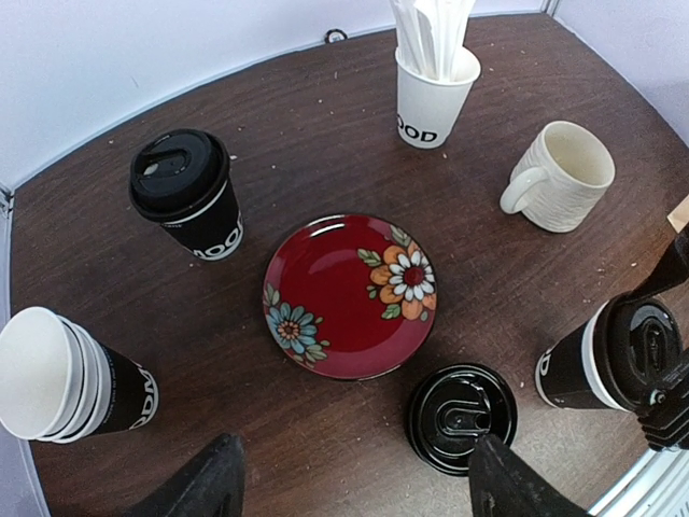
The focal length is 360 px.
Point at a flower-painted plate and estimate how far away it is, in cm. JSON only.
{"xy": [350, 296], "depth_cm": 32.9}
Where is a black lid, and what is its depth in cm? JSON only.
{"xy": [463, 403], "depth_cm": 27.0}
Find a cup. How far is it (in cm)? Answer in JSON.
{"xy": [429, 102], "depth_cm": 33.6}
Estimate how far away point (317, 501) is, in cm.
26.3
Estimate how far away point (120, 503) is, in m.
0.25
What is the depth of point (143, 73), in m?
0.42
